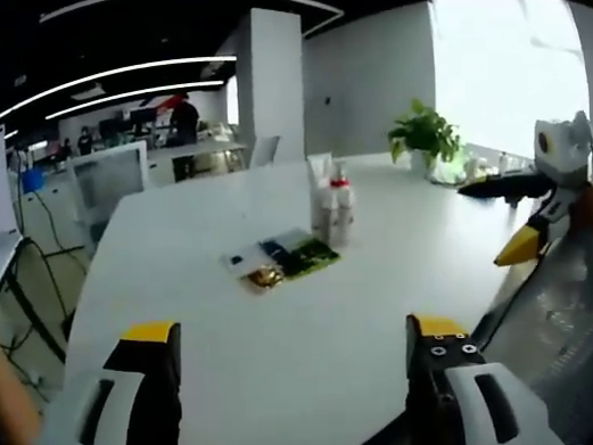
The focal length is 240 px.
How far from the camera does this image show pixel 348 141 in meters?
3.174

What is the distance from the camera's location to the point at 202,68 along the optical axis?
4.658 m

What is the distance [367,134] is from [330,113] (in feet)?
2.488

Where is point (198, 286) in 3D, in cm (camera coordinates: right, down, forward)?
(-17.0, 11.2, 38.7)

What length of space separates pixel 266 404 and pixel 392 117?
115.90 inches

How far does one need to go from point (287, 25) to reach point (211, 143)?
1907mm

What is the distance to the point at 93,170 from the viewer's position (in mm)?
805

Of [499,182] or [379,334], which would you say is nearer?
[499,182]

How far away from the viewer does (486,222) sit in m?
0.554

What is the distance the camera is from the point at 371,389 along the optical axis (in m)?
0.211

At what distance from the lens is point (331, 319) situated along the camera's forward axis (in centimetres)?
31.8

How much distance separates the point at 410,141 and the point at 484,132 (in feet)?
4.960

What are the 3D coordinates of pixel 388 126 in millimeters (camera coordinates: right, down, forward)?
(1111, -1136, 2590)

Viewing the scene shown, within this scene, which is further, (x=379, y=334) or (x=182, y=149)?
(x=182, y=149)

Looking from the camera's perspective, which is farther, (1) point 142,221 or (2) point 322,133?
(2) point 322,133

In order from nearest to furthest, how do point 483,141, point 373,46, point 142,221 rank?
point 142,221 < point 483,141 < point 373,46

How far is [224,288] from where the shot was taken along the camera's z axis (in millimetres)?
382

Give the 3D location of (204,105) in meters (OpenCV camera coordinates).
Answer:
(-2.323, -2.917, 5.240)

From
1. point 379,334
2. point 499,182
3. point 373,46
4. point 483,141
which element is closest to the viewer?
point 499,182

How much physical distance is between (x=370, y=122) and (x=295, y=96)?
102.2cm

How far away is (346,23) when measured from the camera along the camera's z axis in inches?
98.38

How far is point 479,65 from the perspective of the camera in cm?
144.1

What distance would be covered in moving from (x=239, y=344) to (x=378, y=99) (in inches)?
119.72
